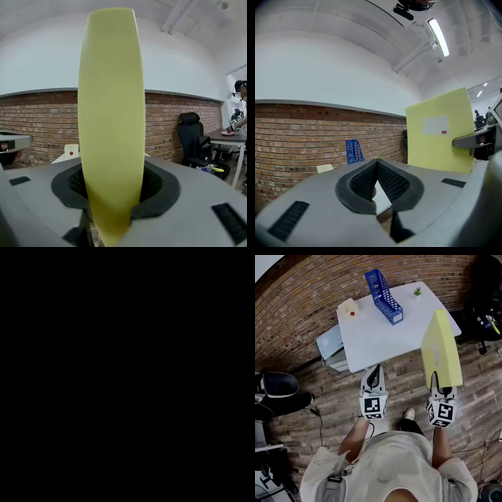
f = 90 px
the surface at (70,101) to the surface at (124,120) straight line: 40.0in.
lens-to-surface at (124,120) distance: 2.6in.
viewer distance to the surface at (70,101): 33.7in.
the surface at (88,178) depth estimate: 2.7in.
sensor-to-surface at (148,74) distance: 36.4in.
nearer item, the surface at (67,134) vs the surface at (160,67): The surface at (67,134).
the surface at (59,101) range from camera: 32.5in.
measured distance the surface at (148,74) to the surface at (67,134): 45.9in.
